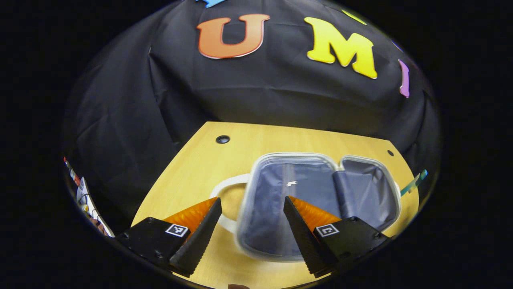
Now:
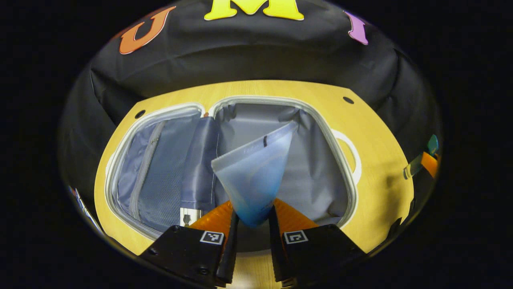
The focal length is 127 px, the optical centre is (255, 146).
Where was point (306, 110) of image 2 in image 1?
[380, 168]
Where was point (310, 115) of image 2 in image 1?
[381, 171]
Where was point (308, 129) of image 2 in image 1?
[378, 179]
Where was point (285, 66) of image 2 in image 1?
[354, 122]
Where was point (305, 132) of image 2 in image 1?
[376, 181]
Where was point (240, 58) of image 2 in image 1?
[327, 110]
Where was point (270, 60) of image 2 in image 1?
[346, 116]
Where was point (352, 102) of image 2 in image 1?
[393, 154]
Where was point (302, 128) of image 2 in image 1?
[375, 178]
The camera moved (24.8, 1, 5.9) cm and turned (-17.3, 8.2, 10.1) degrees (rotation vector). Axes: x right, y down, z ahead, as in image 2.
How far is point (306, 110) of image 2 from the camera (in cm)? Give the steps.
Match in image 1: (380, 168)
Lens distortion: too large to triangulate
Depth ≈ 24.0 cm
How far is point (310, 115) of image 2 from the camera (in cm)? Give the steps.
Match in image 1: (381, 171)
Lens distortion: too large to triangulate
Depth ≈ 23.8 cm
